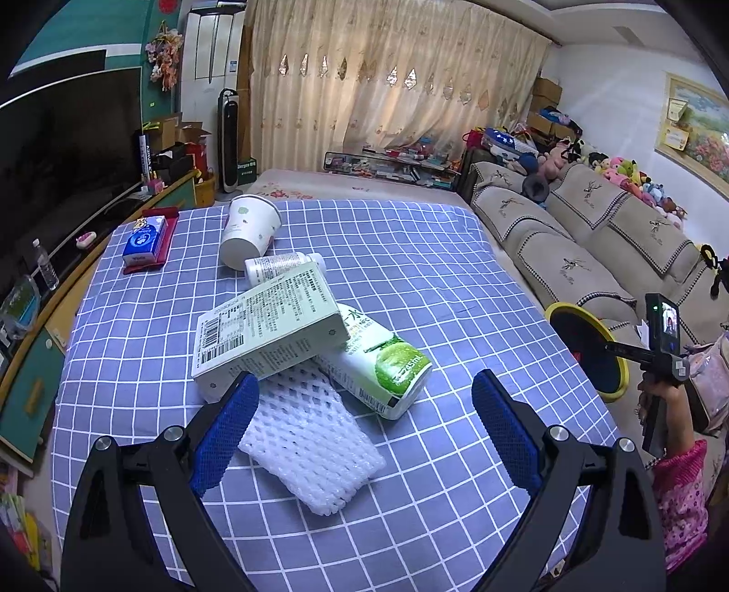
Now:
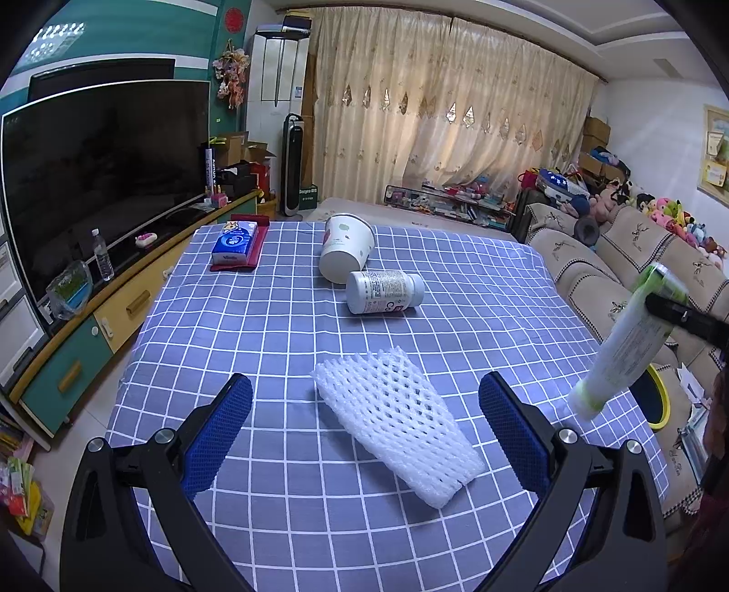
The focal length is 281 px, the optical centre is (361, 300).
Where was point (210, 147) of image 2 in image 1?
[143, 133]
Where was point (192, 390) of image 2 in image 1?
[108, 404]
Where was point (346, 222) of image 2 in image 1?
[246, 204]
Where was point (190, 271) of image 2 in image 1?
[106, 277]
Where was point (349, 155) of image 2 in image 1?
[287, 124]
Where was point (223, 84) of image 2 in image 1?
[156, 67]
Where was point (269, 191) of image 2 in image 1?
[207, 170]
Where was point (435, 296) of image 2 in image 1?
[345, 273]
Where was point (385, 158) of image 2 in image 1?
[324, 124]
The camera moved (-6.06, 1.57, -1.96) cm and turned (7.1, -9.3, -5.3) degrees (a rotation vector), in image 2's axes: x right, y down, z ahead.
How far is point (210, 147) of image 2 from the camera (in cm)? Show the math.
Match in image 1: (143, 133)
Lens distortion: too large to triangulate
Depth by eye ≈ 147.0 cm
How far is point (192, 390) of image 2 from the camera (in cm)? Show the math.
Match in image 1: (108, 404)
Lens distortion: too large to triangulate
Depth by eye ≈ 20.3 cm
